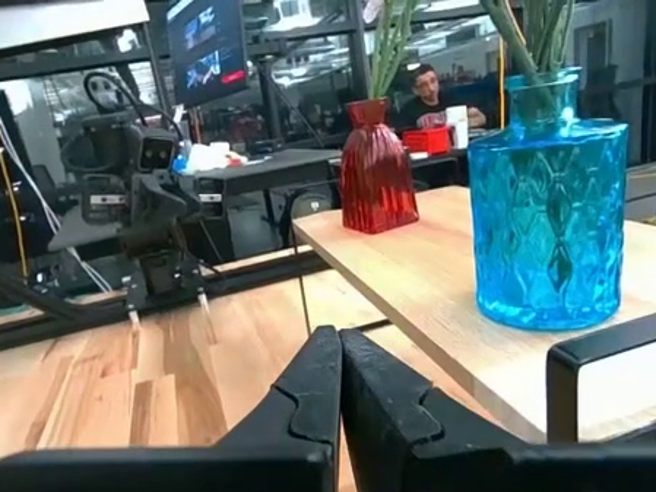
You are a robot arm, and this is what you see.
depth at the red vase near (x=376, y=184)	41 cm.
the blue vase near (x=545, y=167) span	11 cm.
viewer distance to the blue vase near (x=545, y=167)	19 cm.
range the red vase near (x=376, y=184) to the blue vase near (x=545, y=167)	22 cm.
